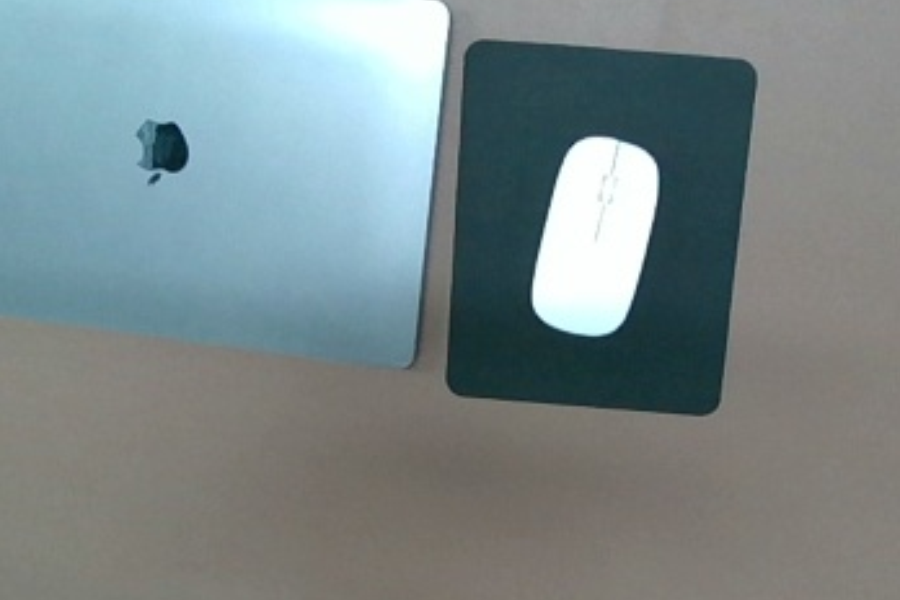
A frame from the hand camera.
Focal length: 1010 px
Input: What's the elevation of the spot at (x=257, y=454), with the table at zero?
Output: 0 millimetres
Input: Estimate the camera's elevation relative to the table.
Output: 574 millimetres
